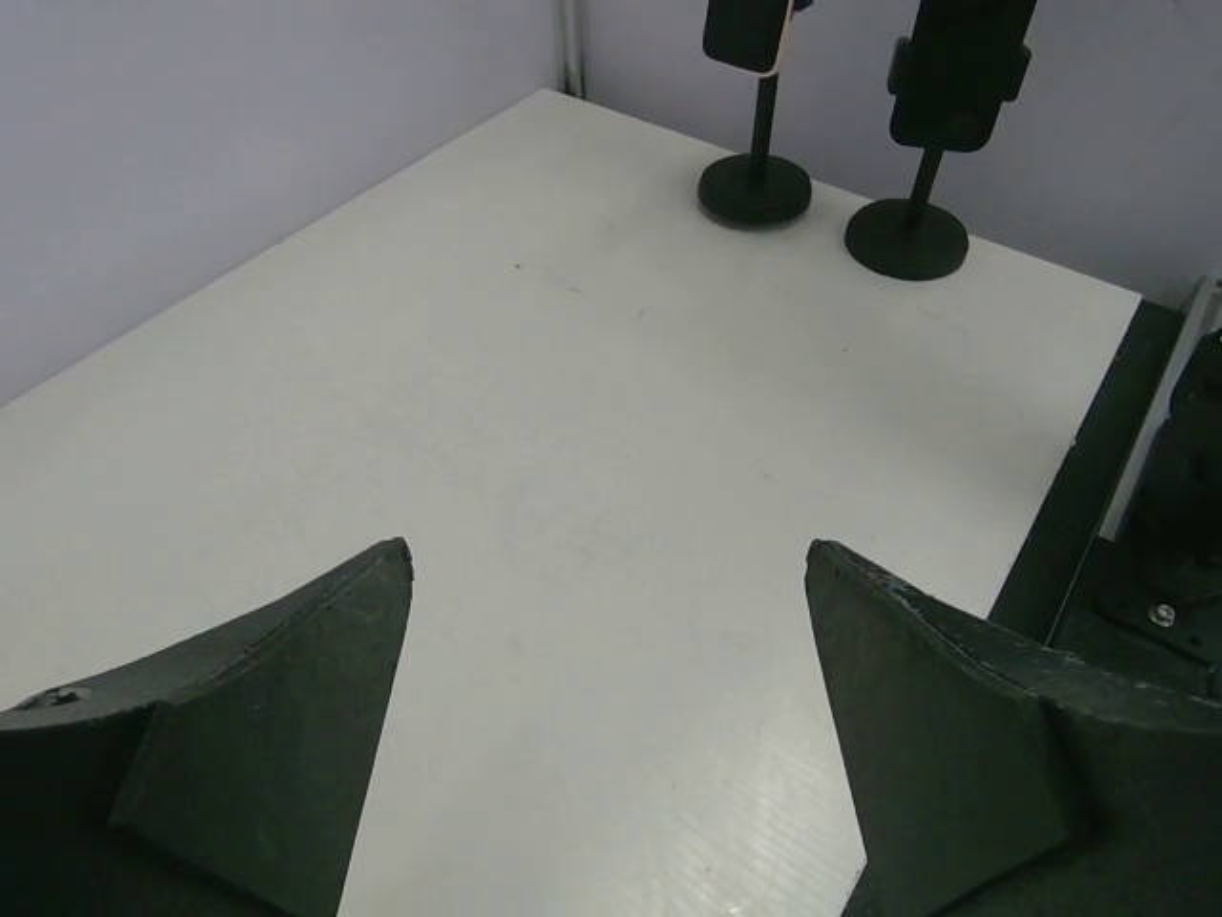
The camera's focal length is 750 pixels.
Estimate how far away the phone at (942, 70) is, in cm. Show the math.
Physical size ≈ 9.2 cm
Endpoints: (892, 65), (1023, 79)
Apparent size = √((1023 - 892)² + (79 - 65)²) = 132 px
Distance from the camera = focal length × physical size / apparent size = 750 × 9.2 / 132 = 52.3 cm
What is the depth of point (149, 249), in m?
0.621
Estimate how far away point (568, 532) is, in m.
0.510
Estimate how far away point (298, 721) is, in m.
0.098
